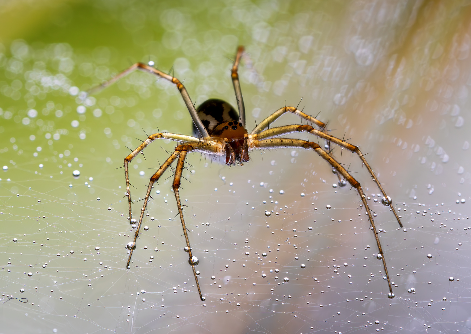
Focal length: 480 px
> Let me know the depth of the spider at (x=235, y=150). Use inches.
approximately 0.9 inches
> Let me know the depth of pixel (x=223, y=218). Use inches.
approximately 0.9 inches
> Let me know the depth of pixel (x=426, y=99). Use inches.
approximately 1.3 inches
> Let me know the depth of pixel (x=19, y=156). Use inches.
approximately 1.2 inches
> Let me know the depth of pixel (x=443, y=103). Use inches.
approximately 1.2 inches
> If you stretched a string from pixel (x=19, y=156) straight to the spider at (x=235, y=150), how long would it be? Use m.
approximately 0.015 metres
